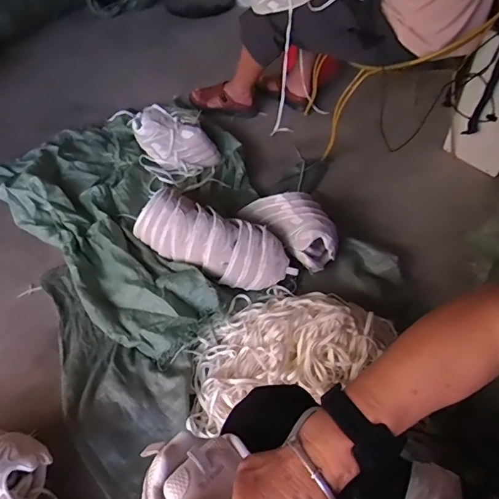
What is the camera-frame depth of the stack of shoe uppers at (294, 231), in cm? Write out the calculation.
Edge pixels: (255, 200), (333, 260)
Actual size across the view ≈ 26.0 cm
Apparent size = √((333 − 255)² + (260 − 200)²) = 98 px
Focal length ≈ 450 px
Distance from the camera = focal length × actual size / apparent size = 450 × 26.0 / 98 = 119.4 cm
